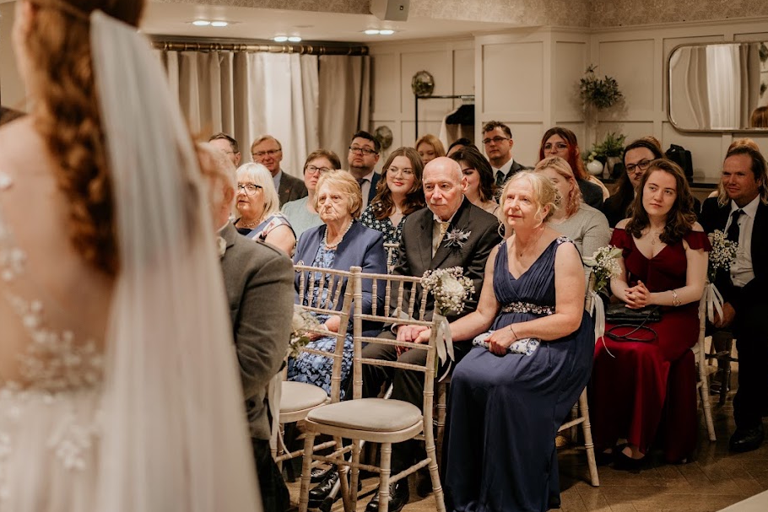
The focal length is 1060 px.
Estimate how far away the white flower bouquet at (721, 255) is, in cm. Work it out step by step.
Edge pixels: (716, 229), (716, 279)
Physical size ≈ 23.7 cm
Size in pixels = 279 − 229 = 50 px
Depth = focal length × physical size ÷ size in pixels = 1060 × 23.7 ÷ 50 = 502.4 cm
